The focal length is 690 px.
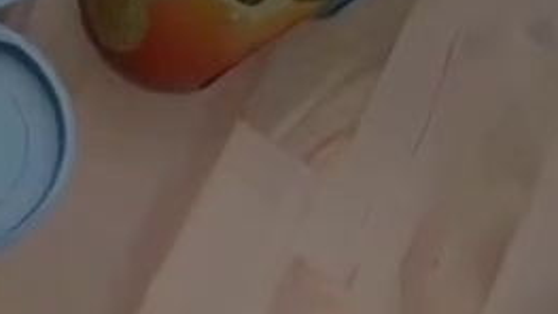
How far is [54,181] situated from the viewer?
7.06 inches

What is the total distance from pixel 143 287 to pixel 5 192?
0.081m

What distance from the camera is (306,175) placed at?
0.285m

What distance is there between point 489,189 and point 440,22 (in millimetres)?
77

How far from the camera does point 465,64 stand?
33.5 centimetres

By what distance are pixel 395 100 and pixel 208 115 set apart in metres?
0.087

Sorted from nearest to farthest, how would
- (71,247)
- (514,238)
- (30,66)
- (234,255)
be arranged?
(30,66)
(71,247)
(234,255)
(514,238)

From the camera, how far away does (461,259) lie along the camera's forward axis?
316mm

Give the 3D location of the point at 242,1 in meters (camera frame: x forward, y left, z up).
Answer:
(0.186, 0.010, 0.040)

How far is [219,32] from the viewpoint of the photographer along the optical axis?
0.204 m

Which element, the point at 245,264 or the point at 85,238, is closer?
the point at 85,238

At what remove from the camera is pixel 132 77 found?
0.821 feet

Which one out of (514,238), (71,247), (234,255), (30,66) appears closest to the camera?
(30,66)

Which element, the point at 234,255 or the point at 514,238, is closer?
the point at 234,255

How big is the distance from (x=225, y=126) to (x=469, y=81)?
0.401 ft

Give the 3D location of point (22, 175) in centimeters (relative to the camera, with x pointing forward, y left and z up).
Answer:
(17.9, 7.0, -0.4)

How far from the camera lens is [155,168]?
0.254 m

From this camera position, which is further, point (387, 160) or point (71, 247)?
point (387, 160)

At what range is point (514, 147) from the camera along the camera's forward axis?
1.119 ft

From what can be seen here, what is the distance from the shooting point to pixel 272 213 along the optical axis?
27.5 cm

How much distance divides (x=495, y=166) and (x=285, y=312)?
12.4 centimetres

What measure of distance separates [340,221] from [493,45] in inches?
4.57

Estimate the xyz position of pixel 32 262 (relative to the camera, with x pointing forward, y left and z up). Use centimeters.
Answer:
(22.5, 8.4, -3.6)
